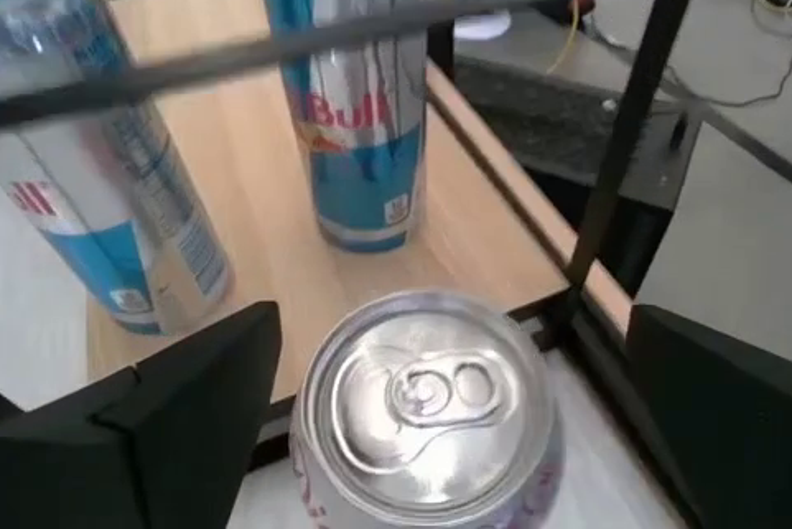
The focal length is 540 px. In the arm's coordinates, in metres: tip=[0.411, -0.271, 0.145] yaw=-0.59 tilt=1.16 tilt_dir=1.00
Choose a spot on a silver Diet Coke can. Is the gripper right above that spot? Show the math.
Silver Diet Coke can: pixel (428, 437)
Going straight down, the gripper lands at: (453, 440)
Error right in the image: about -0.006 m
Error up in the image: about 0.001 m
Image right, in the arm's axes = (cos(yaw), sin(yaw)) = (cos(-0.59), sin(-0.59)) = (0.831, -0.556)
Image up, in the arm's axes = (-sin(yaw), cos(yaw)) = (0.556, 0.831)
Move = error right * image right + error up * image up = -0.006 * (0.831, -0.556) + 0.001 * (0.556, 0.831) = (-0.004, 0.004) m
New position = tip + move = (0.411, -0.271) + (-0.004, 0.004) = (0.407, -0.267) m
Length of the move = sqrt((-0.004)^2 + 0.004^2) = 0.006 m
Lined up (within 0.02 m)? 0.006 < 0.02, so yes
